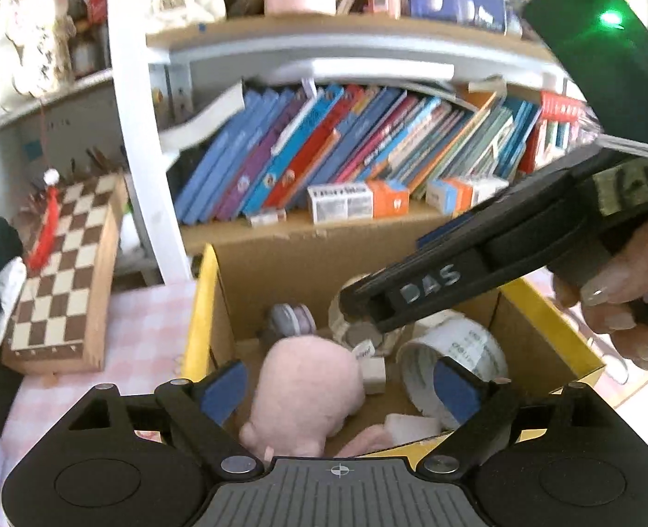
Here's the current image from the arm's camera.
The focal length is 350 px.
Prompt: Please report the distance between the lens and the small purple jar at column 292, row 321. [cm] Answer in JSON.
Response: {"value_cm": 28.7}

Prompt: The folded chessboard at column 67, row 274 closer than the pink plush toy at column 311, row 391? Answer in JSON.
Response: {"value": false}

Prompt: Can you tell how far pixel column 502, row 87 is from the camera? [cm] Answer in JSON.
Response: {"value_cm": 55.9}

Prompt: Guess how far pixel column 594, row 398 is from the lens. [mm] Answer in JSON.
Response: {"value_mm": 68}

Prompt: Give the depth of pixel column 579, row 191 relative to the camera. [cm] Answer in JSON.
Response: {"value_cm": 8.2}

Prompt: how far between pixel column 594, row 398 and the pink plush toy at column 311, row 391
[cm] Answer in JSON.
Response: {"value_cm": 18.3}

